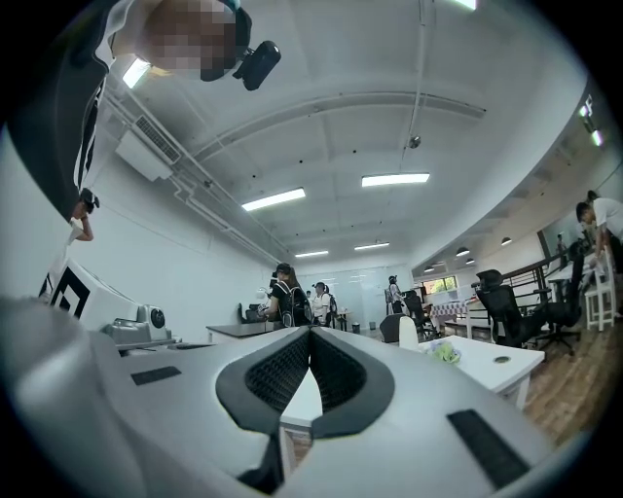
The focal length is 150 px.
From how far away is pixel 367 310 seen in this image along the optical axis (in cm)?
524.6

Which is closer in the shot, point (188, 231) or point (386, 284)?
point (188, 231)

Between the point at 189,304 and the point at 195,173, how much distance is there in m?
2.595

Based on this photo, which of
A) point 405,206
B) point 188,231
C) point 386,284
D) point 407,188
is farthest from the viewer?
point 386,284

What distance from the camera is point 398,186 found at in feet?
10.790

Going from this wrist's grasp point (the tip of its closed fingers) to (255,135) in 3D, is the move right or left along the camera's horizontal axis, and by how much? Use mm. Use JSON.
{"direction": "left", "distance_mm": 957}

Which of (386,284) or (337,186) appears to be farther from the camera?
(386,284)

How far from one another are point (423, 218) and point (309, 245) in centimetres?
446.3

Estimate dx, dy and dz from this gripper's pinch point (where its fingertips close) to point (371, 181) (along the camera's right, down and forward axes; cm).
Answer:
(97.4, -121.4, 204.9)

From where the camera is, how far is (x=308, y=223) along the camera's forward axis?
16.199 feet

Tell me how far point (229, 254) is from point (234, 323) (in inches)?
74.47

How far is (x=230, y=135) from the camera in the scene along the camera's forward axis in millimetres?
1834

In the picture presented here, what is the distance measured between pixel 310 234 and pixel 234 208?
298.5 centimetres

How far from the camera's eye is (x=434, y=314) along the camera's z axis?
238.5 centimetres

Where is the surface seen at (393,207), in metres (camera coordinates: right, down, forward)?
(2.574, -1.413, 4.162)

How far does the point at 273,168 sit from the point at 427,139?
10.441 ft

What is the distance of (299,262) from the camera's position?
6.172 metres

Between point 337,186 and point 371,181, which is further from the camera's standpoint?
point 337,186

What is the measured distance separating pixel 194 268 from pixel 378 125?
4490 millimetres

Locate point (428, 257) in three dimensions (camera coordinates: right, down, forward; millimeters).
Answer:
(3903, 162, 4141)

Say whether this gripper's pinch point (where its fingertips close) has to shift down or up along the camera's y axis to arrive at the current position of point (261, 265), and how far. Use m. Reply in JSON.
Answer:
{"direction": "down", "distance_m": 0.411}

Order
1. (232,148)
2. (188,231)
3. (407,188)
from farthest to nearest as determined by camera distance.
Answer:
(407,188), (188,231), (232,148)

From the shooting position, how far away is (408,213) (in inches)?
173.24

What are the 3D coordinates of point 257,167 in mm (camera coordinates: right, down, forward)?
(-1132, -1760, 2690)

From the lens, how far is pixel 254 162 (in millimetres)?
2556

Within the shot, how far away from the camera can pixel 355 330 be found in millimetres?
4729

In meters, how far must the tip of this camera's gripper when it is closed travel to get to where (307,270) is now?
5.947
